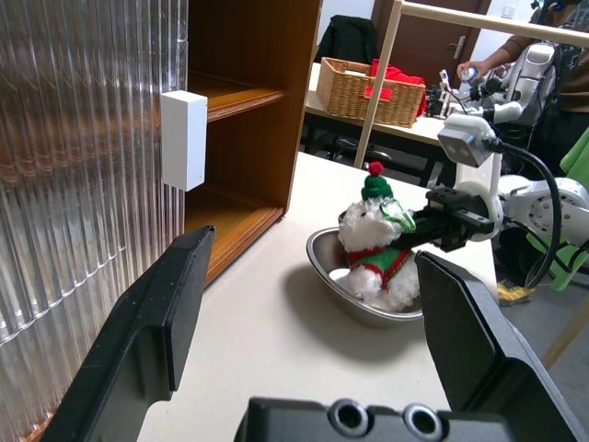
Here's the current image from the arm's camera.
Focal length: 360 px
Find the depth of the spot at (x=308, y=374). No need to be exact. Don't use digits.
=> eleven inches
Find the depth of the spot at (x=119, y=62). No need to be exact. Don't use digits.
=> six inches
Find the depth of the spot at (x=288, y=249). No need to be exact. Don't use digits.
=> seventeen inches
